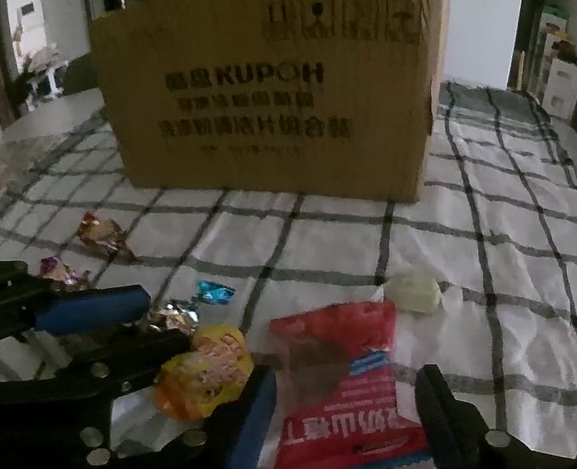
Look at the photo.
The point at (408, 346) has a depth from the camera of 13.9cm.
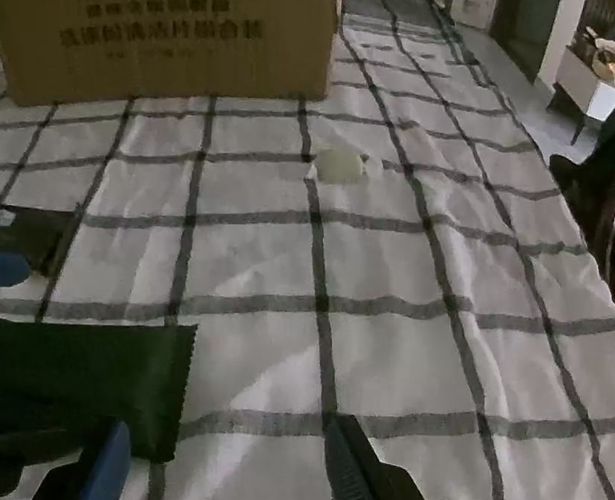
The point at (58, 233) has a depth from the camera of 19.2cm.
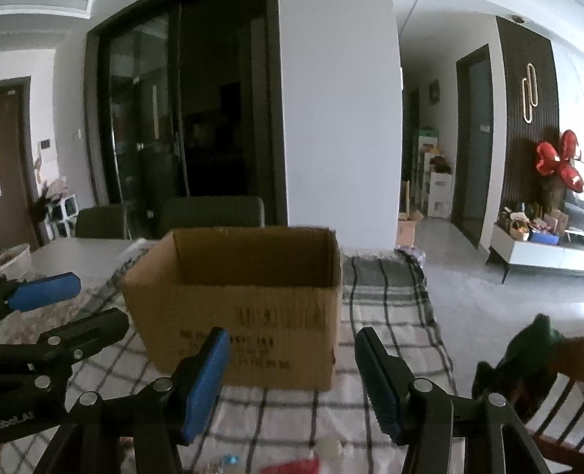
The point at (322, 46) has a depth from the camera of 110.7cm.
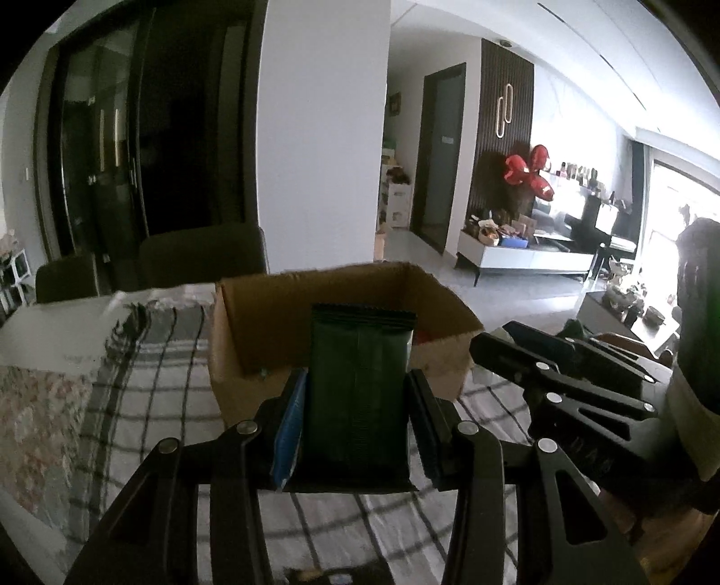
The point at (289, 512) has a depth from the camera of 20.9cm.
